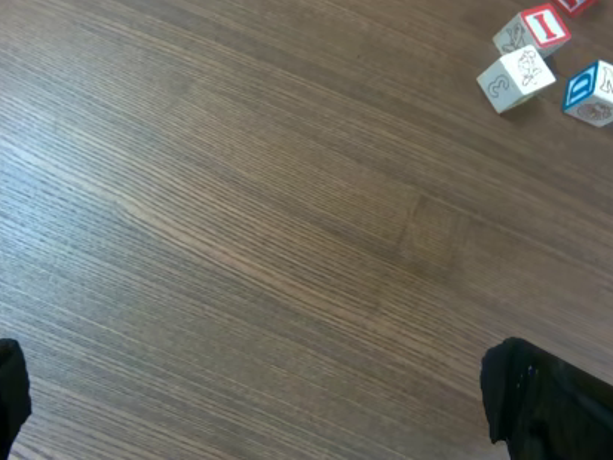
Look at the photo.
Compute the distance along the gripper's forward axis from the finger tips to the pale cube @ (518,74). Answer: 0.246 meters.
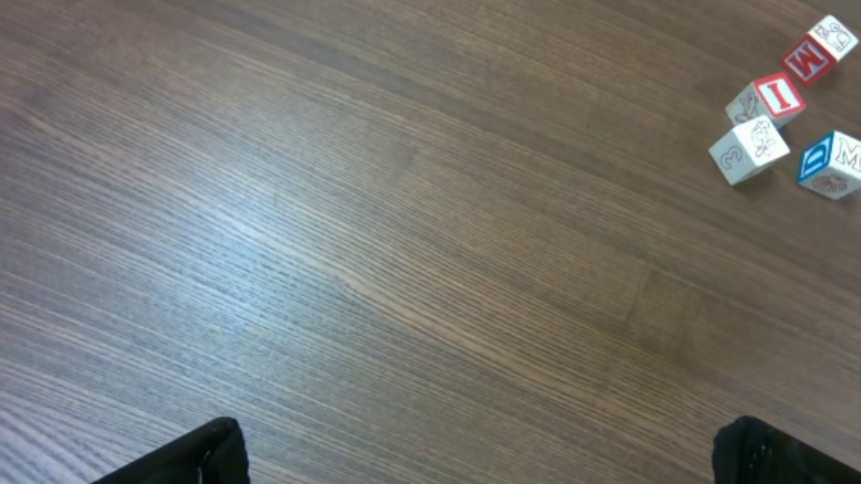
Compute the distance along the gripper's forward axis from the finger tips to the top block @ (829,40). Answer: 0.316 meters.
